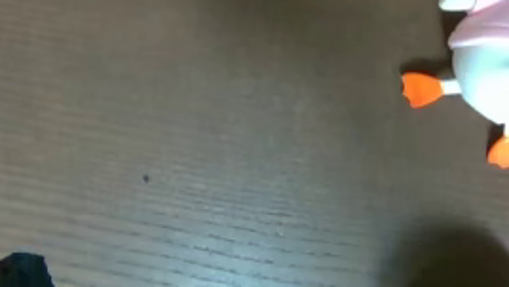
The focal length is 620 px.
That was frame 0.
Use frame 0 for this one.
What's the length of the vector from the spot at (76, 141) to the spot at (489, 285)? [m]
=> 0.195
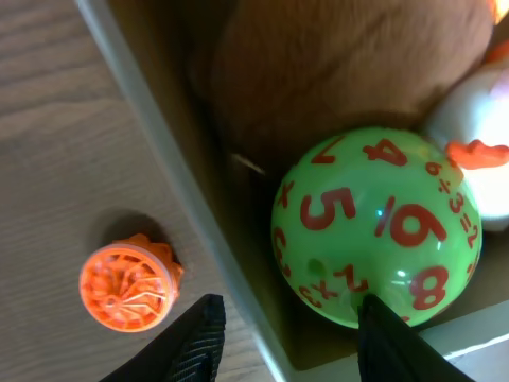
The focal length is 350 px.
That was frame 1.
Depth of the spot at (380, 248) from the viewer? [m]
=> 0.092
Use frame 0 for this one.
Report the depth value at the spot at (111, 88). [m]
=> 0.283
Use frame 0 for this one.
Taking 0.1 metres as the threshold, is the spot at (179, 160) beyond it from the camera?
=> yes
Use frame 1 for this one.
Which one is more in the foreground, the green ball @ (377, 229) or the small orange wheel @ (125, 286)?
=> green ball
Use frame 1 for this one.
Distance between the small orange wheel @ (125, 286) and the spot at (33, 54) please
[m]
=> 0.135
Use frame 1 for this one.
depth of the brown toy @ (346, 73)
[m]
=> 0.109
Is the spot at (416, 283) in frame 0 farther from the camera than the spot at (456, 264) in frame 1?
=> yes
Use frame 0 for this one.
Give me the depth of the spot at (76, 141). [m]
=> 0.285
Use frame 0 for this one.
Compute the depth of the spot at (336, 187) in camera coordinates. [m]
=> 0.278
